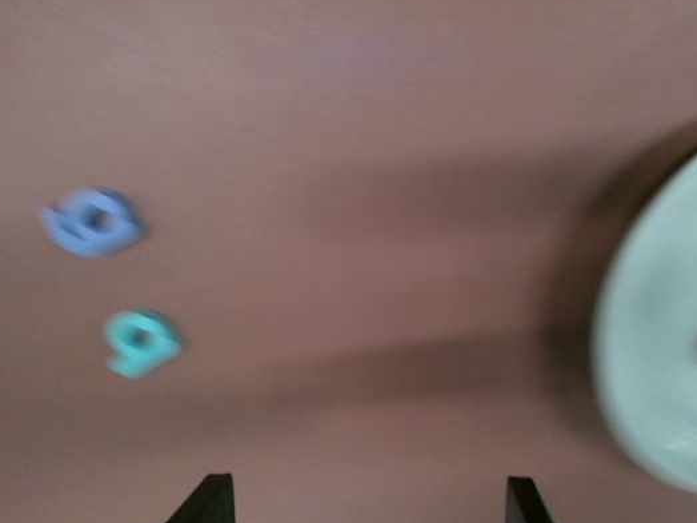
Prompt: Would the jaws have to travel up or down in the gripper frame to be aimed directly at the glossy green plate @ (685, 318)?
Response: up

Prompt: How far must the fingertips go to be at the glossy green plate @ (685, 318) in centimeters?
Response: 17.6 centimeters

